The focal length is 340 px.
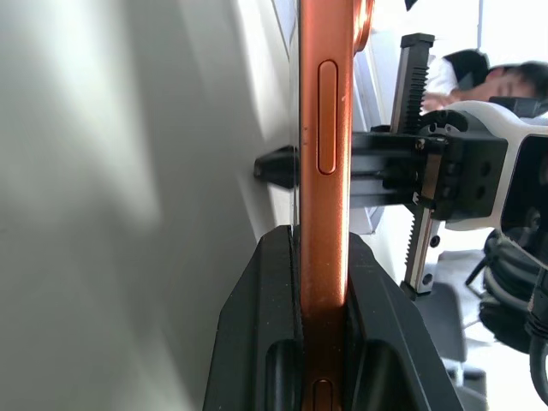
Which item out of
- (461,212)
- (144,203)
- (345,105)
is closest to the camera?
(345,105)

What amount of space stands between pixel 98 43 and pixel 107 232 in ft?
0.145

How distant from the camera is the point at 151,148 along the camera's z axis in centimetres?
8.7

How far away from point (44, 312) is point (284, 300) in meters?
0.045

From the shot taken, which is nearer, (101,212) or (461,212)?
(101,212)

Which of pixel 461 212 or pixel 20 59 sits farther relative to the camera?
pixel 461 212

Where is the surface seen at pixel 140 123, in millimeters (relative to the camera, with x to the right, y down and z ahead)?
(-34, -21, 85)

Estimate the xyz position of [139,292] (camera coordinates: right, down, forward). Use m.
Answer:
(-0.031, 0.020, 0.077)

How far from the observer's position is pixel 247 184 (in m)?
0.123

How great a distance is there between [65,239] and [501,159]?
15.4cm

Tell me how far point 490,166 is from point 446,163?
0.76 inches

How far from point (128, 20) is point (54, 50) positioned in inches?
0.94

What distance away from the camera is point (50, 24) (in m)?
0.069

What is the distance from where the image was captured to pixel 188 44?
105 mm

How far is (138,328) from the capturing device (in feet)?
0.247

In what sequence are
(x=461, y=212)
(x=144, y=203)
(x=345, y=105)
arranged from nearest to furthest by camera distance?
(x=345, y=105)
(x=144, y=203)
(x=461, y=212)

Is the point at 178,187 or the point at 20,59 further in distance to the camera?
the point at 178,187

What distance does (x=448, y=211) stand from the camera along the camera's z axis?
0.458 ft

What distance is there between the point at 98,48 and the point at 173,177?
0.115 feet

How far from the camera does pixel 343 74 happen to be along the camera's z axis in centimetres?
6.1

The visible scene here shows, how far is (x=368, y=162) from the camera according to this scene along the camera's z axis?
0.462 feet

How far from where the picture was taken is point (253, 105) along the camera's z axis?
13.5cm

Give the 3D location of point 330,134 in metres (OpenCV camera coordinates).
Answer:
(0.010, -0.013, 0.061)
